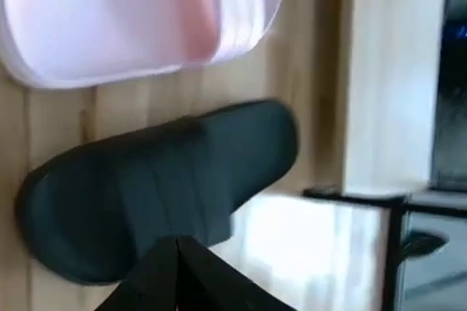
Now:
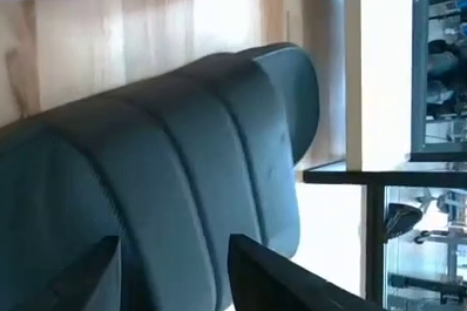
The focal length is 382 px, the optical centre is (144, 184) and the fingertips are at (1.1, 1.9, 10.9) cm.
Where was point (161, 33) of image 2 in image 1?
[175, 95]
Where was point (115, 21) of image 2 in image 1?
[144, 91]
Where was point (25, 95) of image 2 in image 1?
[89, 131]
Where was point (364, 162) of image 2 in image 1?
[346, 186]
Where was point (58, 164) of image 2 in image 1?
[97, 167]
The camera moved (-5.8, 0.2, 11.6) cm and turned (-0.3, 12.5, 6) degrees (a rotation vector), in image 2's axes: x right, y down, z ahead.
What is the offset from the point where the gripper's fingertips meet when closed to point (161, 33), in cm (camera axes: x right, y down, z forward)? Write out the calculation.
In image 1: (175, 95)
Lens distortion: small
Corrected for the turn = (175, 95) rotated by (0.3, -12.5, -6) degrees = (82, 94)
Disparity in x = 82 - 161 = -79 px
Pixels from centre = 82 - 144 = -62 px
Depth = (focal length * move right - pixels from centre * move ahead) / disparity = (382 * (-5.8) - (-62) * 11.6) / (-79) = (-2215.6 - (-719.2)) / (-79) = -1496.4 / (-79) = 18.9 cm
Right of the camera = (x - centre x) * depth / focal length = (161 - 144) * 18.9 / 382 = 0.8 cm
Down from the camera = (y - centre y) * depth / focal length = (33 - 184) * 18.9 / 382 = -7.5 cm
From the fingertips = (right, down, depth) - fingertips = (0.8, -7.5, 18.9) - (1.1, 1.9, 10.9) = (-0.3, -9.4, 8.0) cm
Would closing now pinch that exact spot? no
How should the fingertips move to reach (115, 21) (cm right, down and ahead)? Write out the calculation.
In image 1: (144, 91)
Lens distortion: small
Corrected for the turn = (144, 91) rotated by (0.3, -12.5, -6) degrees = (49, 91)
Disparity in y = 91 - 21 = 70 px
Pixels from centre = 91 - 184 = -93 px
Depth = (focal length * move down - pixels from centre * move ahead) / disparity = (382 * 0.2 - (-93) * 11.6) / 70 = (76.4 - (-1078.8)) / 70 = 1155.2 / 70 = 16.5 cm
Right of the camera = (x - centre x) * depth / focal length = (115 - 144) * 16.5 / 382 = -1.3 cm
Down from the camera = (y - centre y) * depth / focal length = (21 - 184) * 16.5 / 382 = -7.0 cm
From the fingertips = (right, down, depth) - fingertips = (-1.3, -7.0, 16.5) - (1.1, 1.9, 10.9) = (-2.4, -8.9, 5.6) cm
Would closing now pinch that exact spot? no
